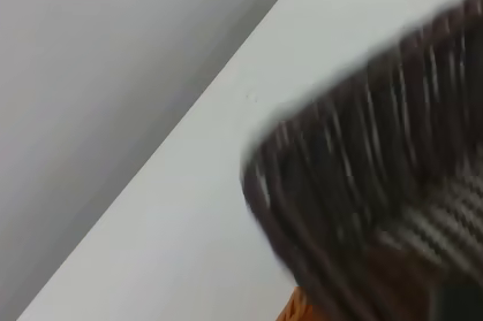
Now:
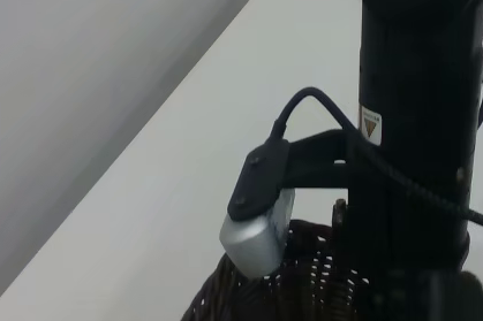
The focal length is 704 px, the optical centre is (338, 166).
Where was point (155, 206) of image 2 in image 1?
[230, 148]
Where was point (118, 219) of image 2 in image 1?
[195, 160]
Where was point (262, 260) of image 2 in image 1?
moved
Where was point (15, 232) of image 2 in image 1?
[98, 171]
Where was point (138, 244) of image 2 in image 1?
[215, 184]
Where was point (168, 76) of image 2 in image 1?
[241, 20]
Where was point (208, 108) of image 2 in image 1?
[281, 52]
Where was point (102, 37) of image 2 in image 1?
out of view
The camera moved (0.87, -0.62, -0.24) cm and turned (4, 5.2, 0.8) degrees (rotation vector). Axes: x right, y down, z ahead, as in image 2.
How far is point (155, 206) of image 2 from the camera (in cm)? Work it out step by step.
Same point in image 1: (230, 148)
Lens distortion: small
Corrected for the turn = (230, 148) rotated by (-4, -5.2, -0.8) degrees = (163, 199)
Disparity in x = 163 - 155 = 8 px, too small to triangulate
Depth: about 69.4 cm
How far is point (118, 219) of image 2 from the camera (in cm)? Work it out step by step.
Same point in image 1: (195, 160)
Lens distortion: small
Corrected for the turn = (195, 160) rotated by (-4, -5.2, -0.8) degrees = (127, 212)
Disparity in x = 127 - 118 = 9 px, too small to triangulate
Depth: about 69.0 cm
